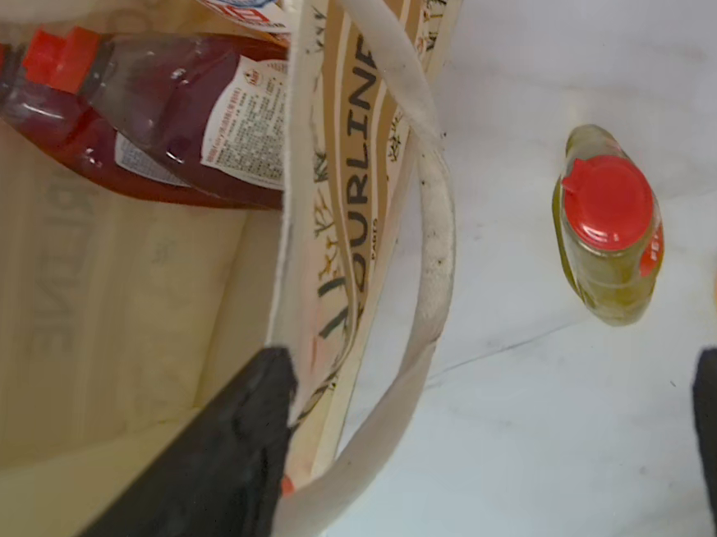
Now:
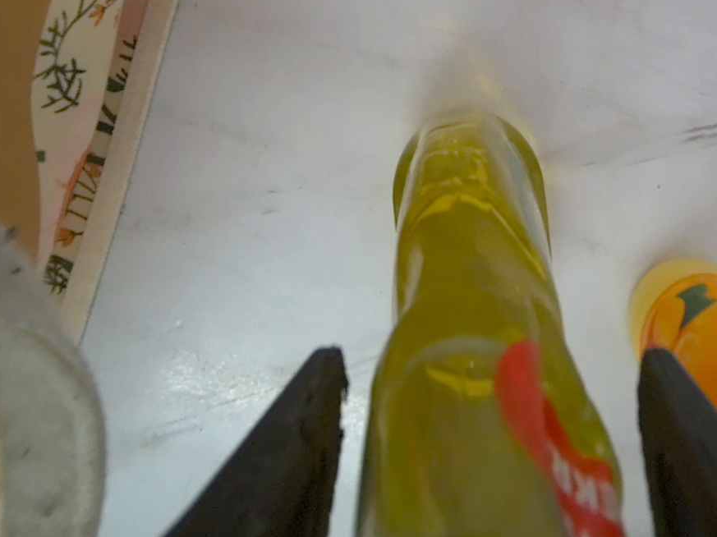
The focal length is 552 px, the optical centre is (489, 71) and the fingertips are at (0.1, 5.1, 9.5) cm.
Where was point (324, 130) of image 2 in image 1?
[504, 186]
